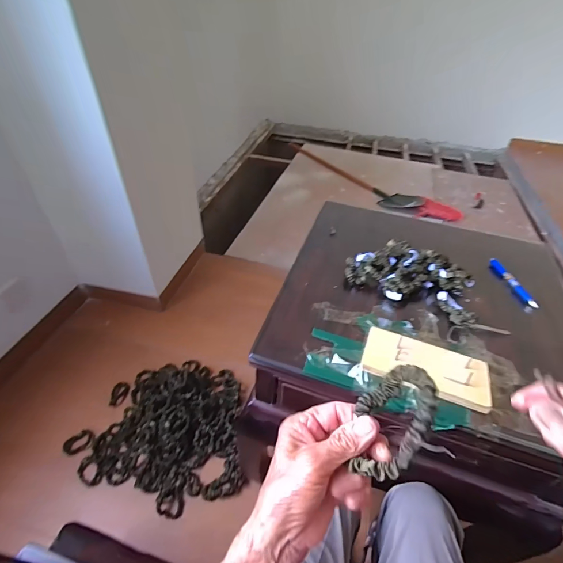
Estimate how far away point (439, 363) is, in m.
0.500
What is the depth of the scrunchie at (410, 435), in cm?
24.2
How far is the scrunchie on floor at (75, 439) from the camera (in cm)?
100.7
